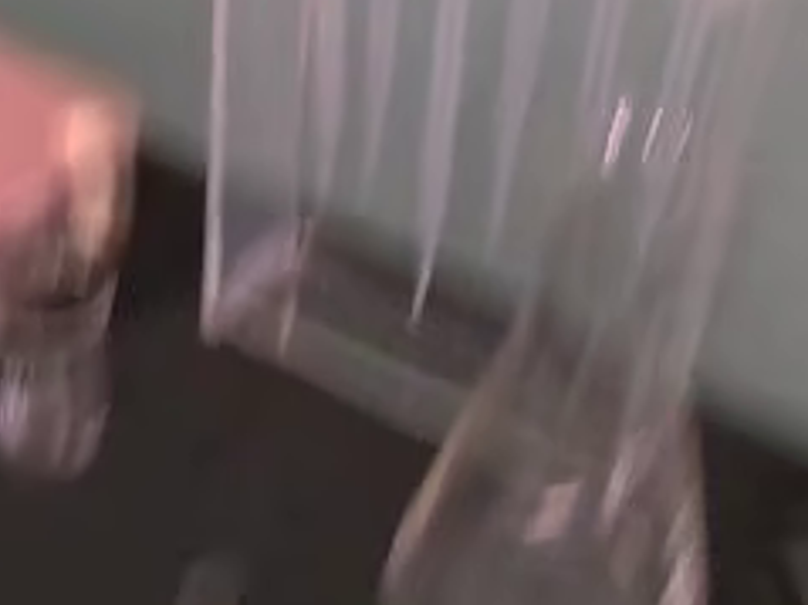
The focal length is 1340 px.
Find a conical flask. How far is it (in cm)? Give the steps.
Pixel: (545, 572)
Opposite edges: (475, 391), (702, 505)
Size in the image = √((702 − 475)² + (505 − 391)²) = 254 px
True size ≈ 6.4 cm
Distance = focal length × true size / size in the image = 1340 × 6.4 / 254 = 33.8 cm
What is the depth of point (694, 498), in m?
0.34
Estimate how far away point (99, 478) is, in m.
0.39
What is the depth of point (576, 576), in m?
0.37
